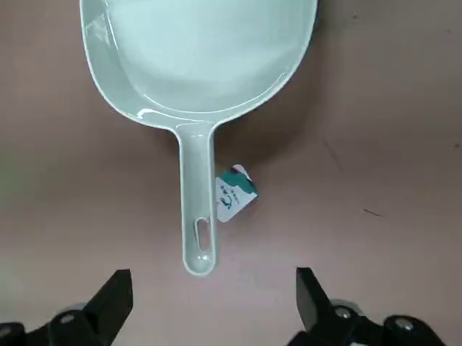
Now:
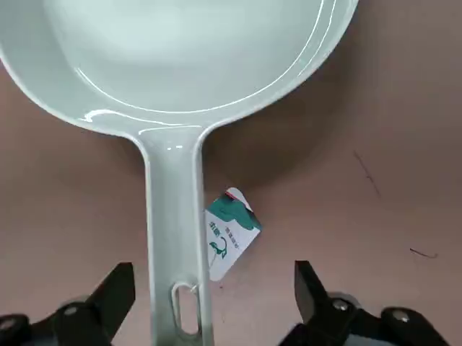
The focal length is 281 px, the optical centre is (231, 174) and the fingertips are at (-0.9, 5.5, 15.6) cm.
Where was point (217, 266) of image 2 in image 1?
[224, 213]
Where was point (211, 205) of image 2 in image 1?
[222, 175]
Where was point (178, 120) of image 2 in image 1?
[199, 118]
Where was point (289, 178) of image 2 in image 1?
[277, 157]
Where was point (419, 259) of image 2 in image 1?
[372, 217]
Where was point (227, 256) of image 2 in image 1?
[231, 208]
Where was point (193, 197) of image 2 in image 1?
[208, 169]
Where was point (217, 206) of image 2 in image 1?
[226, 176]
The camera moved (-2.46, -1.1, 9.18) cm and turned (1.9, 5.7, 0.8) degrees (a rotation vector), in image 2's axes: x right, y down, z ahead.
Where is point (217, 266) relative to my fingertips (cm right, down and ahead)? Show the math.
In image 1: (224, 213)
Lens distortion: small
Without the rotation = (224, 213) rotated by (-1.9, -5.7, -0.8) degrees = (196, 223)
Disparity in y = 223 − 266 = -43 px
Pixels from centre = 223 − 174 = 49 px
Depth = (focal length × move down − pixels from centre × move ahead) / disparity = (281 × (-1.1) − 49 × 9.18) / (-43) = (-309.1 − 449.82) / (-43) = -758.92 / (-43) = 17.6 cm
Right of the camera = (x − centre x) × depth / focal length = (217 − 231) × 17.6 / 281 = -0.9 cm
Down from the camera = (y − centre y) × depth / focal length = (266 − 174) × 17.6 / 281 = 5.8 cm
From the fingertips = (right, down, depth) − fingertips = (-0.9, 5.8, 17.6) − (-0.9, 5.5, 15.6) = (0.0, 0.3, 2.0) cm
If I closed now, would that point be between the fingertips? no
